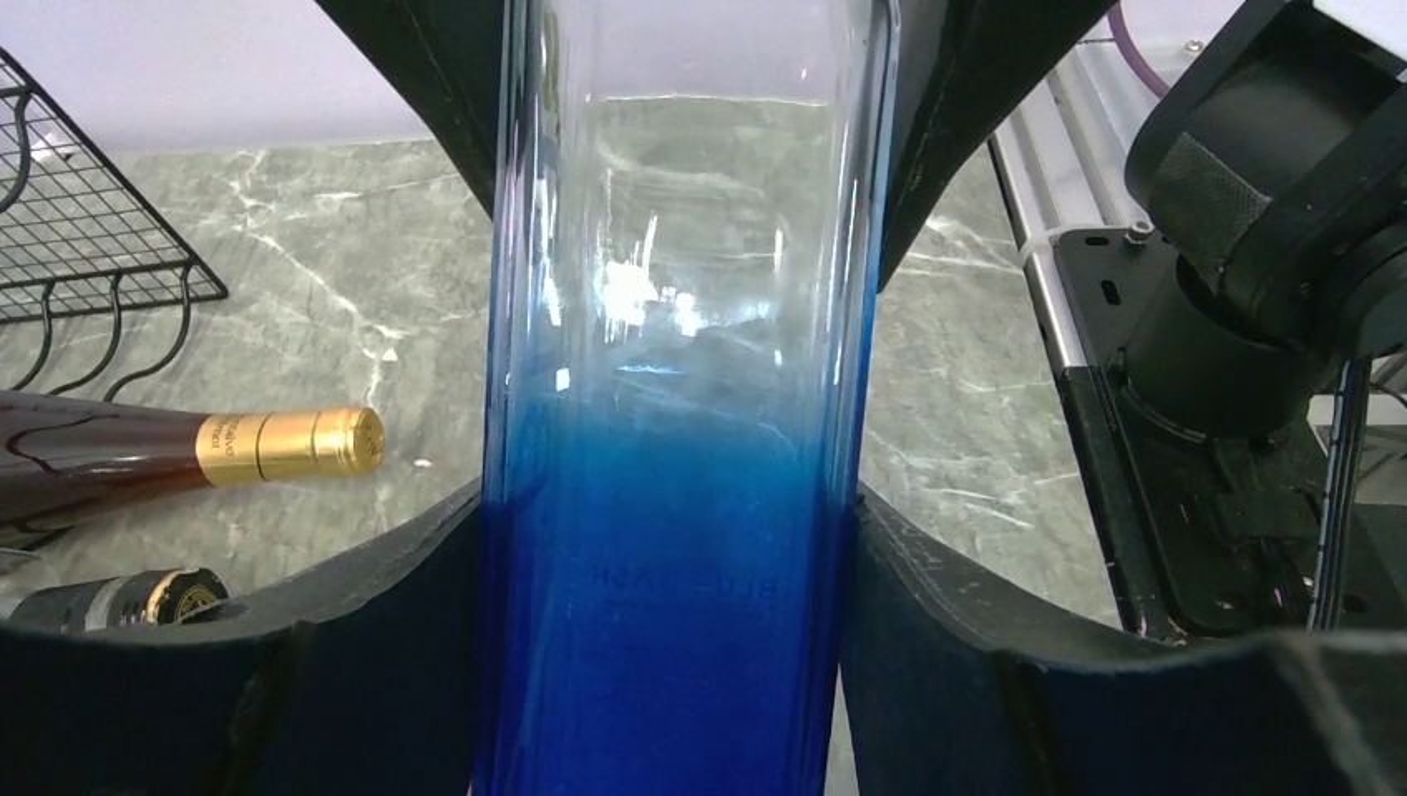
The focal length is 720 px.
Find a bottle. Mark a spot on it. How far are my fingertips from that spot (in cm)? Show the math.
Where the fingertips would meet: at (672, 486), depth ≈ 14.9 cm
Bottle: at (696, 133), depth ≈ 10.5 cm
Forward = object depth - fingertip depth = 10.5 - 14.9 = -4.4 cm
Right of the fingertips ≈ 0.5 cm
Down from the fingertips ≈ -5.7 cm
Straight-line distance = √(forward² + right² + down²) = √((-4.4)² + 0.5² + (-5.7)²) = 7.2 cm
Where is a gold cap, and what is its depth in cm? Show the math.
Position in the image: (281, 446)
Edges: (288, 413), (292, 479)
Span in pixels = √((292 - 288)² + (479 - 413)²) = 66 px
Real span ≈ 2.6 cm
Distance from the camera = focal length × real span / span in pixels = 720 × 2.6 / 66 = 28.4 cm
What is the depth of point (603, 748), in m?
0.10
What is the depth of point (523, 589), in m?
0.11
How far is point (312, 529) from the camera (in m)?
0.31
